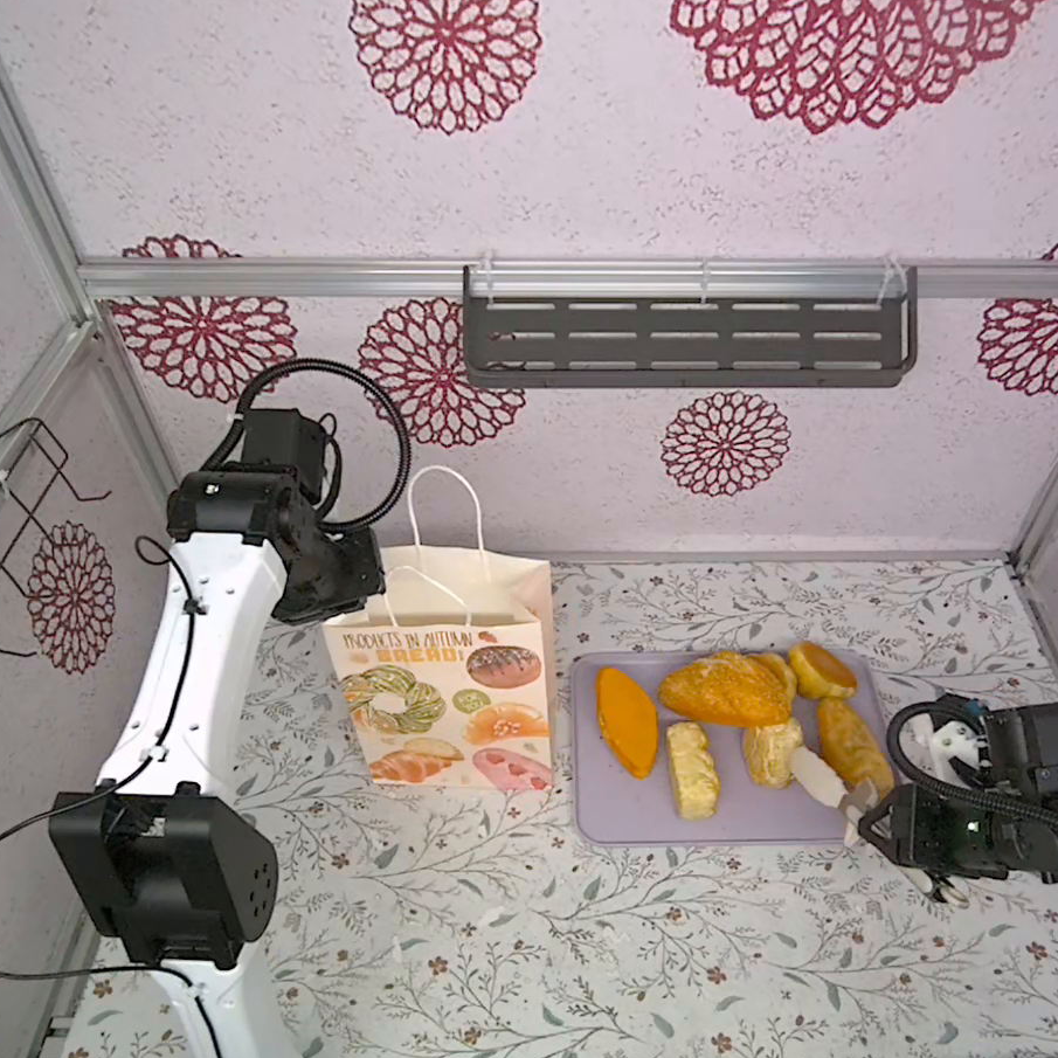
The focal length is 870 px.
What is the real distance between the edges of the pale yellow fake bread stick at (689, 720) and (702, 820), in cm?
11.2
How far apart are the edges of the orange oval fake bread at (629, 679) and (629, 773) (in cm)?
11.0
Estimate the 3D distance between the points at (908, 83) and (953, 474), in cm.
50.6
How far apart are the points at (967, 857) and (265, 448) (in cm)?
62.0
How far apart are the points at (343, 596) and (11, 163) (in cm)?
54.5
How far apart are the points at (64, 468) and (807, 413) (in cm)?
85.1
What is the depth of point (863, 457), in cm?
116.6
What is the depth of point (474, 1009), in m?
0.851
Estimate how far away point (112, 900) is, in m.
0.506
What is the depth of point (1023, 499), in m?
1.208
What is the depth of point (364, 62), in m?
0.801
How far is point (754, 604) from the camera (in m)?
1.188
